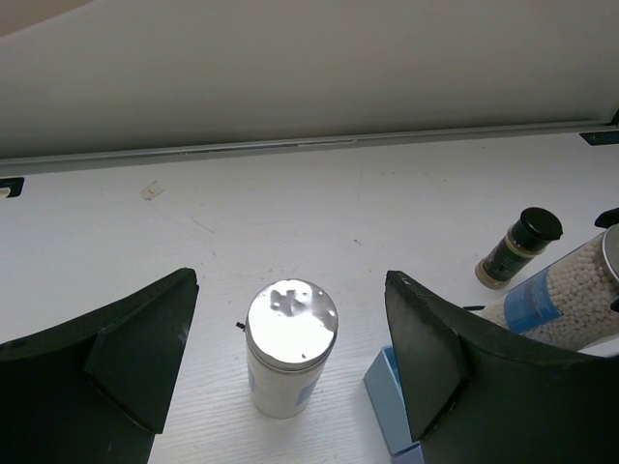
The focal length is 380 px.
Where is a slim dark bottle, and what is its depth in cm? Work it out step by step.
Location: (517, 248)
Edge pixels: (482, 283), (552, 214)
Apparent size = sqrt((552 - 482)^2 + (283 - 214)^2) = 98 px
Real size: about 11.0 cm
Distance from the camera = focal length * real size / apparent size = 380 * 11.0 / 98 = 42.7 cm
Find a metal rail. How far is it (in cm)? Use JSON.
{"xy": [290, 145], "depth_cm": 57.2}
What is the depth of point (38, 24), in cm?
41.5
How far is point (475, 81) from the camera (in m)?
0.60
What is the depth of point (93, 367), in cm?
7.9
